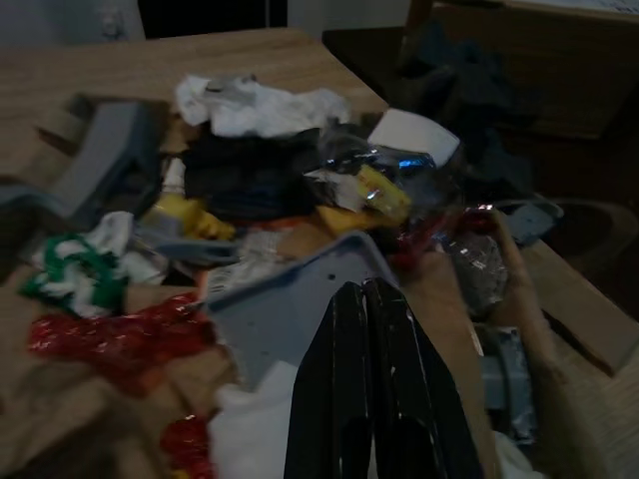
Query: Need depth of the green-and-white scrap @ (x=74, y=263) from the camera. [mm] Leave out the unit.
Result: 214
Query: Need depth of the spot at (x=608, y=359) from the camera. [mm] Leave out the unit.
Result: 225
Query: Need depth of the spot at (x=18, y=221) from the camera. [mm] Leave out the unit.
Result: 232
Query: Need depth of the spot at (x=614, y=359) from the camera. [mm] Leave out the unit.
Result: 224
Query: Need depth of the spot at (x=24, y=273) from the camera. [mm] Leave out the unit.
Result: 226
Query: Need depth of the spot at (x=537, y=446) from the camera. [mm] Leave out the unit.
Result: 169
